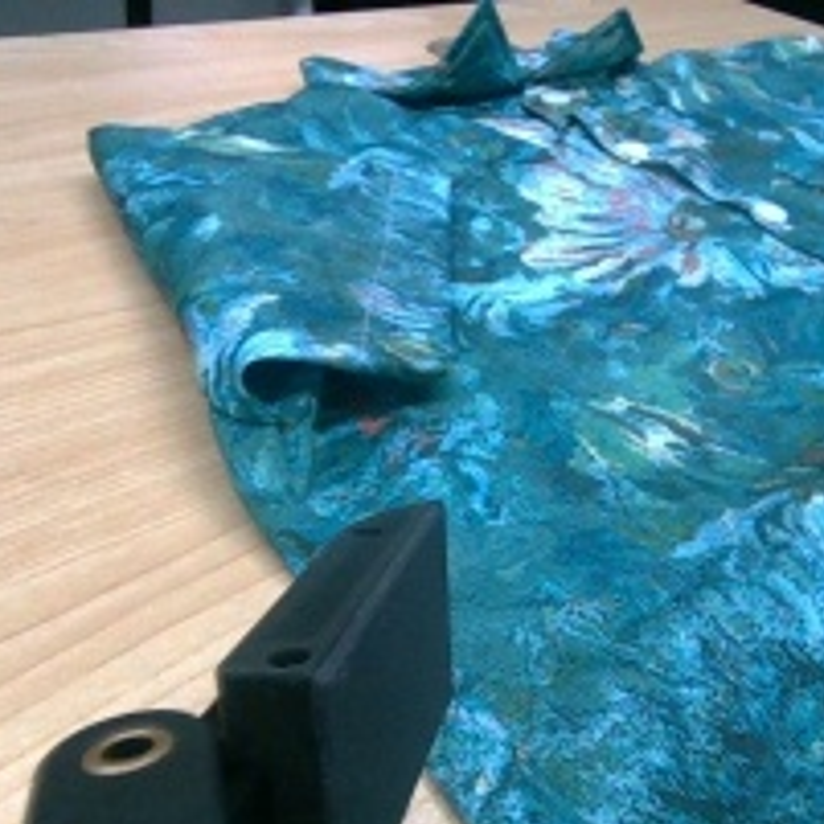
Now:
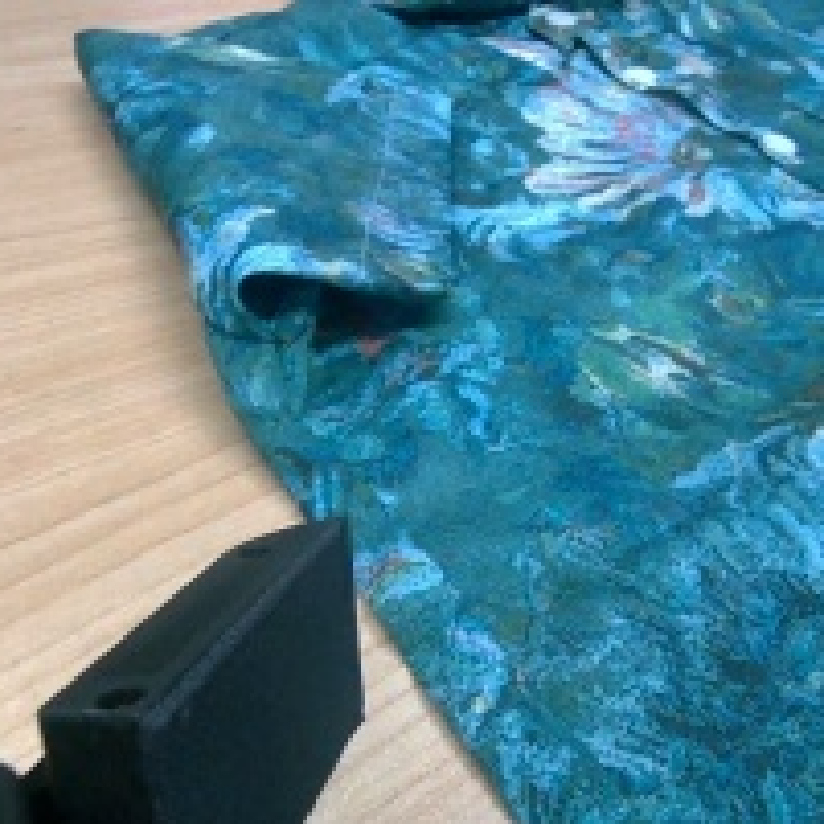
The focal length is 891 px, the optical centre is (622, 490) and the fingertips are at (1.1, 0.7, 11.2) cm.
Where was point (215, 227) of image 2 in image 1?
[220, 314]
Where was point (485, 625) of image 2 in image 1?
[487, 703]
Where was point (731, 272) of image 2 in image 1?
[726, 340]
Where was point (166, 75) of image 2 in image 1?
[174, 168]
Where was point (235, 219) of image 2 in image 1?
[240, 306]
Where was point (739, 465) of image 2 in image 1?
[737, 533]
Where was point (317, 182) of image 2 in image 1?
[320, 266]
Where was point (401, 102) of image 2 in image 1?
[401, 184]
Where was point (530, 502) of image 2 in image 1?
[531, 576]
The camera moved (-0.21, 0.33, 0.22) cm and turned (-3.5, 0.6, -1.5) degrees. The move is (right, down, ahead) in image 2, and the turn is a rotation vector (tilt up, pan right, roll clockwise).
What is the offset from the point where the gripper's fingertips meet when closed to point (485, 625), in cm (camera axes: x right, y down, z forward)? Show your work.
Same point in image 1: (487, 703)
Lens distortion: small
Without the rotation = (487, 703) rotated by (3.5, -0.6, 1.5) degrees = (474, 643)
Parallax in y = 643 - 625 = 18 px
Pixels from centre = 643 - 490 = 153 px
Depth = (focal length * move down - pixels from centre * move ahead) / parallax = (891 * 0.33 - 153 * 0.22) / 18 = (294.03 - 33.66) / 18 = 260.37 / 18 = 14.5 cm
Right of the camera = (x - centre x) * depth / focal length = (485 - 622) * 14.5 / 891 = -2.2 cm
Down from the camera = (y - centre y) * depth / focal length = (625 - 490) * 14.5 / 891 = 2.2 cm
Offset = (right, down, depth) - fingertips = (-2.2, 2.2, 14.5) - (1.1, 0.7, 11.2) = (-3.3, 1.5, 3.3) cm
If I closed now, would that point be between the fingertips? no
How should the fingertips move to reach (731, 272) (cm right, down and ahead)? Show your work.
Same point in image 1: (726, 340)
Lens distortion: small
Without the rotation = (726, 340) rotated by (3.5, -0.6, 1.5) degrees = (722, 286)
Parallax in y = 286 - 272 = 14 px
Pixels from centre = 286 - 490 = -204 px
Depth = (focal length * move down - pixels from centre * move ahead) / parallax = (891 * 0.33 - (-204) * 0.22) / 14 = (294.03 - (-44.88)) / 14 = 338.91 / 14 = 24.2 cm
Right of the camera = (x - centre x) * depth / focal length = (731 - 622) * 24.2 / 891 = 3.0 cm
Down from the camera = (y - centre y) * depth / focal length = (272 - 490) * 24.2 / 891 = -5.9 cm
Offset = (right, down, depth) - fingertips = (3.0, -5.9, 24.2) - (1.1, 0.7, 11.2) = (1.9, -6.6, 13.0) cm
If I closed now, would that point be between the fingertips? no
